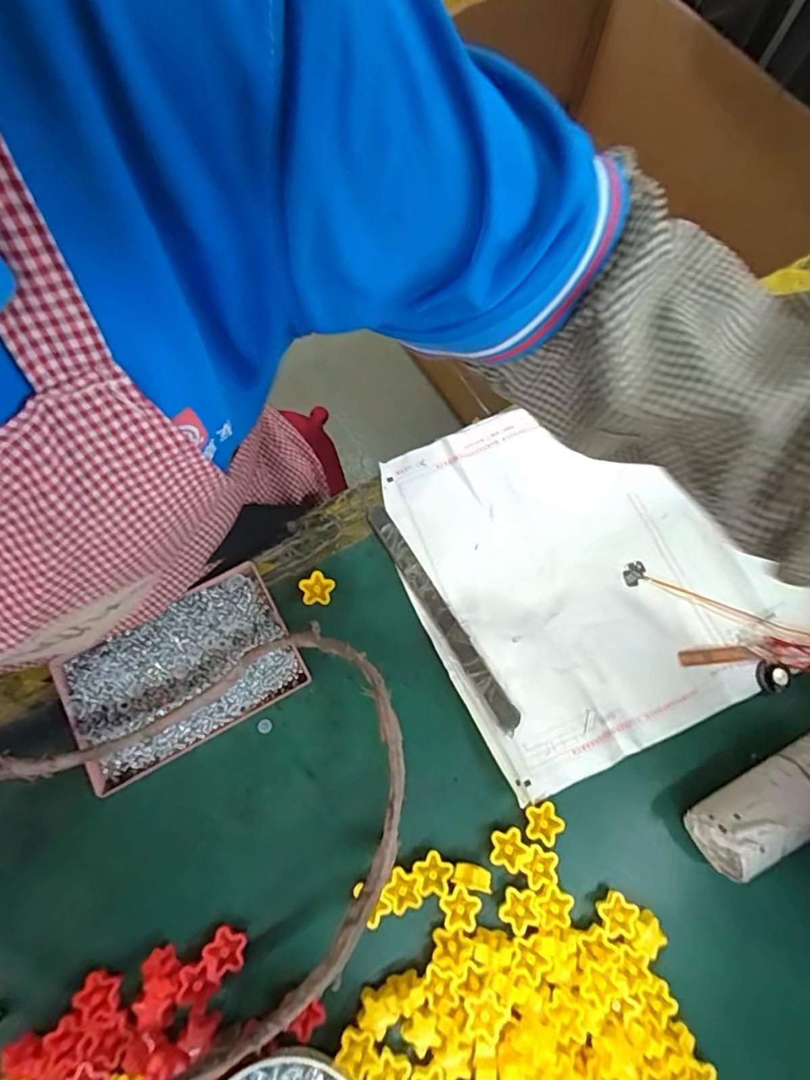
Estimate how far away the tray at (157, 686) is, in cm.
39.4
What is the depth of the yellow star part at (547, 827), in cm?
37.5
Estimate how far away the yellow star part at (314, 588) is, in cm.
42.4
